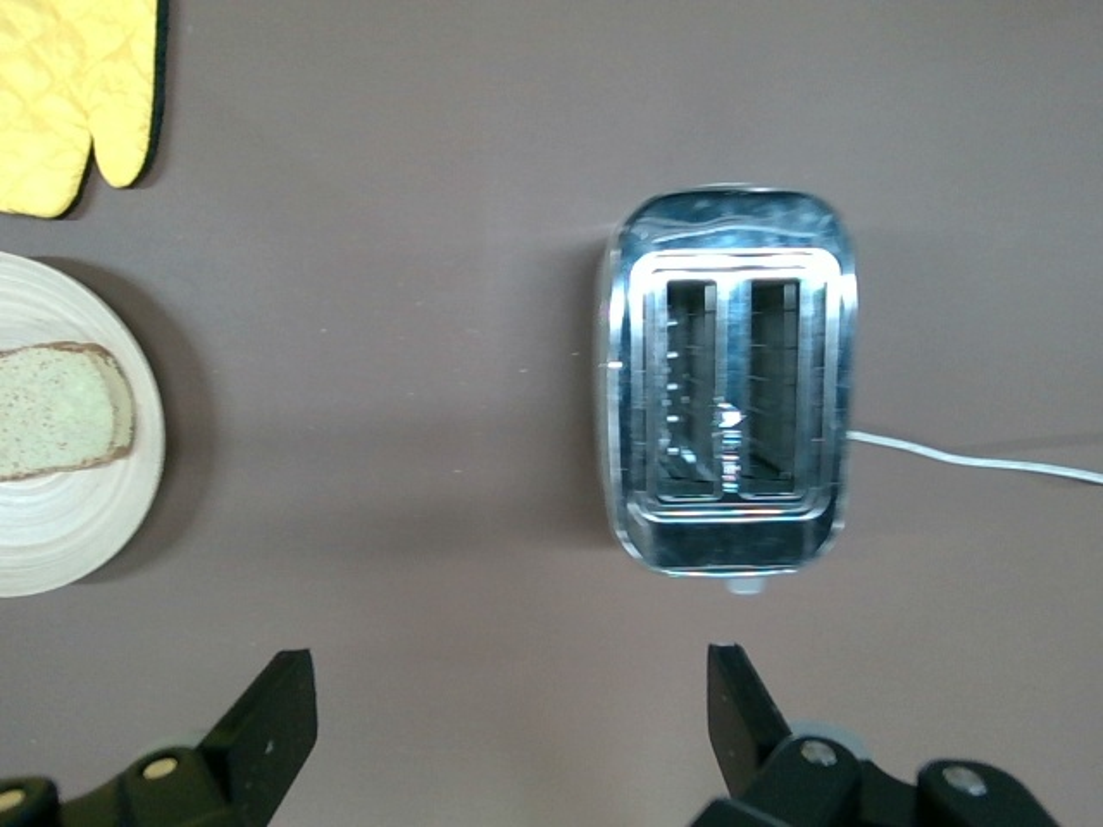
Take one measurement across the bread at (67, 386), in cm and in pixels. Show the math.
Real size: about 11.0 cm
Edges: (67, 341), (67, 469)
Size in the image = 469 - 341 = 128 px
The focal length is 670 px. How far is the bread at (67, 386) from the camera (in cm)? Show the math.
Depth = focal length * real size / size in the image = 670 * 11.0 / 128 = 57.6 cm
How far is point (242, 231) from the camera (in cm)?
58.1
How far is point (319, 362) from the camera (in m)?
0.596
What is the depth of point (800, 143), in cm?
56.8
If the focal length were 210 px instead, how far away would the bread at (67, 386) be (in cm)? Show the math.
Depth = focal length * real size / size in the image = 210 * 11.0 / 128 = 18.0 cm
